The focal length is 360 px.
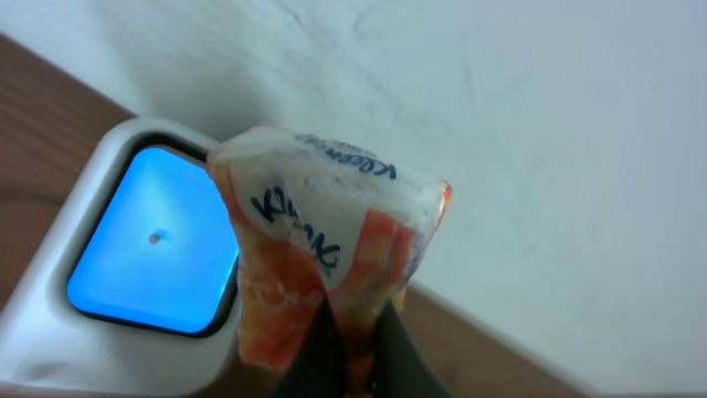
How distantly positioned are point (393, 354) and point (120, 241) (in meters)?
0.136

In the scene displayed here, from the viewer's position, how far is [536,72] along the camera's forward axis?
0.188 meters

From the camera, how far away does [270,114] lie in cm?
23.5

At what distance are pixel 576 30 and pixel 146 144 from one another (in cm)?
20.8

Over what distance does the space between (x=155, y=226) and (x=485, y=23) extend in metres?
0.181

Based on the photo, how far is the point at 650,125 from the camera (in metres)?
0.205

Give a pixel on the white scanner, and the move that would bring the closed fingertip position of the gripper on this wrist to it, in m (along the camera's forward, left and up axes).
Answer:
(66,321), offset (0.042, 0.109, -0.013)

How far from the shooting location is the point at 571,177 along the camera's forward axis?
24.3 centimetres

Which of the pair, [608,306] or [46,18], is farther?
[608,306]

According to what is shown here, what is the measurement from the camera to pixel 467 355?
16.49 inches

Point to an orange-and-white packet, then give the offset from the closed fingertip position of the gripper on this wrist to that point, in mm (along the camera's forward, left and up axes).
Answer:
(320, 239), offset (-12, 7, 25)

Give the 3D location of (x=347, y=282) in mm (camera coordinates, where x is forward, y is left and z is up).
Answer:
(82, 1, -19)

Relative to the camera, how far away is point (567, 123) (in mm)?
210

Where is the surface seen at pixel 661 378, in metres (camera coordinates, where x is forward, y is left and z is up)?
(0.525, -0.459, -0.267)

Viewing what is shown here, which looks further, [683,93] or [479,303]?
[479,303]

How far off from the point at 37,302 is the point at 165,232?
0.050 m

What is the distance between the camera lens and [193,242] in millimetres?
168

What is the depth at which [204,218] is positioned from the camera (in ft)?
0.564

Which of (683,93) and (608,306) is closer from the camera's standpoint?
(683,93)
